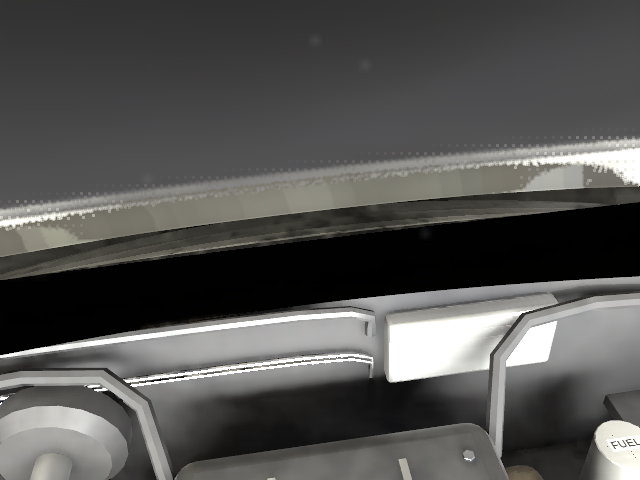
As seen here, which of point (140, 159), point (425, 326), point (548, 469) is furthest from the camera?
point (548, 469)

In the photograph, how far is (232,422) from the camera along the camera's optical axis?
941 mm

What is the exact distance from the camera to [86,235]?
54.7cm

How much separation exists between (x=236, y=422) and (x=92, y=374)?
10.65 inches

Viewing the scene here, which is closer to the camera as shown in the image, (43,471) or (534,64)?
(534,64)

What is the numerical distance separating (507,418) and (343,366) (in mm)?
351

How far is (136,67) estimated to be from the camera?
11.5 cm

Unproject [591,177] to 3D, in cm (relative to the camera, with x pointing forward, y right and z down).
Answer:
(56.2, 26.9, -6.2)

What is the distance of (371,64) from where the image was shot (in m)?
0.133

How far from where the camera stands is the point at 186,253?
596 millimetres

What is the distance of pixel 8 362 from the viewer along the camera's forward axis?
0.809 m

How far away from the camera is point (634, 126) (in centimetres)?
28.1

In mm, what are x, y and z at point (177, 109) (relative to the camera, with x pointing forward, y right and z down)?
(152, -38, -35)

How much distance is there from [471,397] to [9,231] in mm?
799

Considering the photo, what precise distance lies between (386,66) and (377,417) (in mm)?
917

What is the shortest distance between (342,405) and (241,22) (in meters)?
0.911

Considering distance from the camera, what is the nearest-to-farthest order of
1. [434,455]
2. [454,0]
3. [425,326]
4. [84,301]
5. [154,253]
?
[84,301] < [454,0] < [154,253] < [434,455] < [425,326]

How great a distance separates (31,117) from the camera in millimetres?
142

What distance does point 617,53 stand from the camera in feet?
0.487

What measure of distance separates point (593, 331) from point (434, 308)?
11.58 inches

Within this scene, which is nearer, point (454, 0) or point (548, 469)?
point (454, 0)

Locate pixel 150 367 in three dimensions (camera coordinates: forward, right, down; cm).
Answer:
(84.9, -25.4, 19.1)
